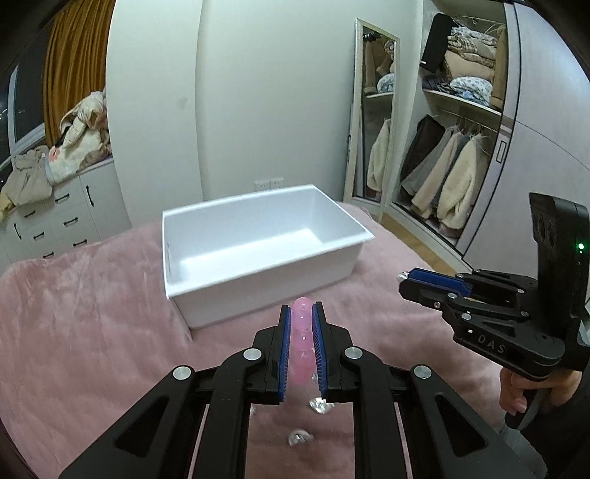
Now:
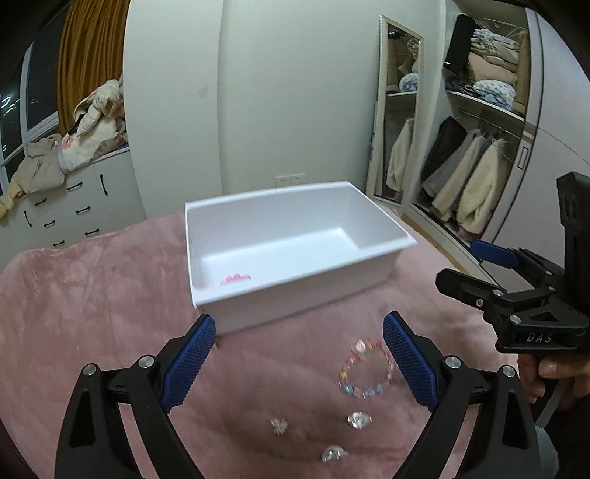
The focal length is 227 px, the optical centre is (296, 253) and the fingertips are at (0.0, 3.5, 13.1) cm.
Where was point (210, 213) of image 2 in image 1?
[186, 219]
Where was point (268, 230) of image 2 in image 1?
[238, 232]
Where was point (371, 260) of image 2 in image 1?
[331, 253]
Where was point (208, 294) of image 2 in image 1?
[178, 287]
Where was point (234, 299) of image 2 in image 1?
[202, 291]
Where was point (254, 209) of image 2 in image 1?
[224, 214]
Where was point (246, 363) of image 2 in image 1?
[217, 353]
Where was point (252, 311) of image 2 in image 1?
[220, 304]
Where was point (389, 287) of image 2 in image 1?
[353, 282]
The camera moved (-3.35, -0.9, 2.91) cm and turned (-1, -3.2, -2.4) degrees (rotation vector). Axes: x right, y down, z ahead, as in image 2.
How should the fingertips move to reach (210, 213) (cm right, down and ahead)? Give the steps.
In image 1: (186, 219)
Lens distortion: small
Corrected for the turn = (186, 219) rotated by (1, 3.2, 2.4) degrees = (203, 212)
Parallax in x = 203 − 210 = -7 px, too small to triangulate
Estimated depth ≈ 31.7 cm
Right of the camera ≈ -12.8 cm
Down from the camera ≈ -6.0 cm
From the fingertips = (right, down, depth) − fingertips = (-12.8, -6.0, 31.7) − (0.0, 3.5, 13.1) = (-12.8, -9.5, 18.6) cm
Between the fingers? no
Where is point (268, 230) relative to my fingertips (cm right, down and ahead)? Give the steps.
In image 1: (238, 232)
Lens distortion: too large to triangulate
Estimated depth ≈ 38.3 cm
Right of the camera = (x − centre x) × depth / focal length = (268 − 296) × 38.3 / 227 = -4.7 cm
Down from the camera = (y − centre y) × depth / focal length = (230 − 253) × 38.3 / 227 = -3.9 cm
From the fingertips = (right, down, depth) − fingertips = (-4.7, -3.9, 38.3) − (0.0, 3.5, 13.1) = (-4.7, -7.4, 25.2) cm
Between the fingers? no
